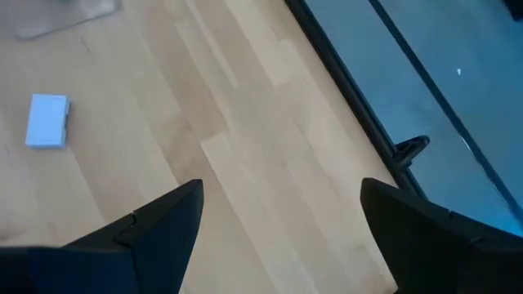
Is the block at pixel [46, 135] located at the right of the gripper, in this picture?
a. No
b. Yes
a.
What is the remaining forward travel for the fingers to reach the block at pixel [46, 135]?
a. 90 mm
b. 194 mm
b.
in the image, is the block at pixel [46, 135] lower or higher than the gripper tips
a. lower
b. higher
b.
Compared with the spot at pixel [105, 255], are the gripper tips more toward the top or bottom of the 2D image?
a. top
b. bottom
a.
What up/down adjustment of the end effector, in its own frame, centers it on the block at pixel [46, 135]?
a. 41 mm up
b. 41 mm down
b.
